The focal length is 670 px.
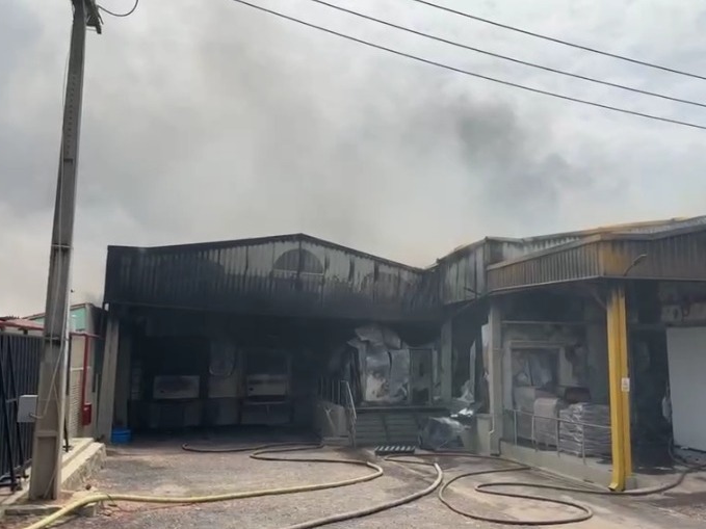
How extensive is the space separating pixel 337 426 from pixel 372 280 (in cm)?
422

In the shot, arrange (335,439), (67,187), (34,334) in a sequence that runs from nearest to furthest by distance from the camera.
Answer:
1. (67,187)
2. (34,334)
3. (335,439)

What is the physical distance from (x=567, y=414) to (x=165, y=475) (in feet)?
23.9

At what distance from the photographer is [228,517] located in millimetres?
8193

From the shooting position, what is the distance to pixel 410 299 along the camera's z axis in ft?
62.5

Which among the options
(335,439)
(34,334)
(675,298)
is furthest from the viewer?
(335,439)

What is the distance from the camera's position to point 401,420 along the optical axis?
16.7 metres

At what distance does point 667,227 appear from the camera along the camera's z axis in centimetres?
2026

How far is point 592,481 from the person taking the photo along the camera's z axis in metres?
11.0

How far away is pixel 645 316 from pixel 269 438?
9.96 metres

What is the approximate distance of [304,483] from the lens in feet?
34.5

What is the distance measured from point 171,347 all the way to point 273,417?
3.82 m

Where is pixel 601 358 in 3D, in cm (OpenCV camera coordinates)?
(560, 211, 1481)

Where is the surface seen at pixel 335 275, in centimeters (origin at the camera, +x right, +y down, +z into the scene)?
(-48, 32, 1867)

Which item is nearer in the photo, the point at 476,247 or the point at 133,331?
the point at 476,247

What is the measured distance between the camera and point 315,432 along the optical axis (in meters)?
19.3

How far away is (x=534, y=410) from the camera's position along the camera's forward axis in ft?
44.7

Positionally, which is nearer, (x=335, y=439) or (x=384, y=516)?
(x=384, y=516)

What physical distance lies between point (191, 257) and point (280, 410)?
6.10 meters

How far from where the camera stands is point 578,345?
49.5 feet

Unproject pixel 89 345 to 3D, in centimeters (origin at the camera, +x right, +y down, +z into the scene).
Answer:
(-570, 176, 1482)

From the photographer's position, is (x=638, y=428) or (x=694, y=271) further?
(x=638, y=428)

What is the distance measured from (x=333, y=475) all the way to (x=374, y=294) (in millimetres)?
7988
